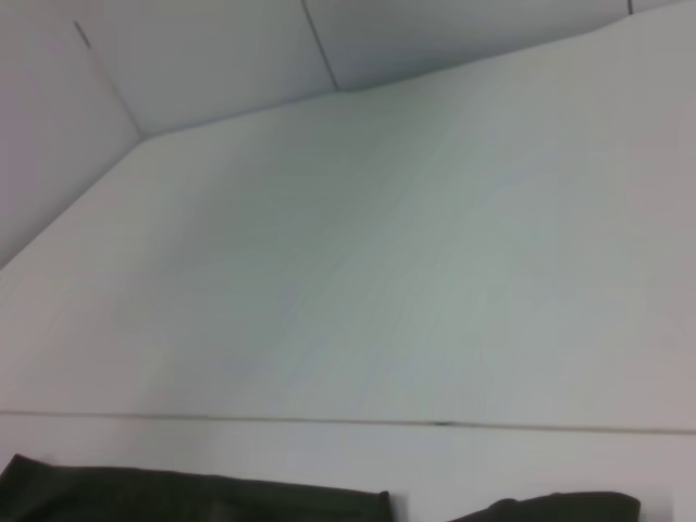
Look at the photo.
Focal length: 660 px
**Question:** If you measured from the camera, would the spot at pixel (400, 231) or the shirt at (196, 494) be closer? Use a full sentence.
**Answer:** In the depth comparison of the spot at pixel (400, 231) and the shirt at (196, 494), the closer one is the shirt at (196, 494).

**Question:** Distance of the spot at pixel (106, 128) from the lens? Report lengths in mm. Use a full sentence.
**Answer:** Judging by eye, the spot at pixel (106, 128) is 1114 millimeters from the camera.

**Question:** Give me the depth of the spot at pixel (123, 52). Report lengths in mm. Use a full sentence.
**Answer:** The camera is separated from the spot at pixel (123, 52) by 1076 millimeters.

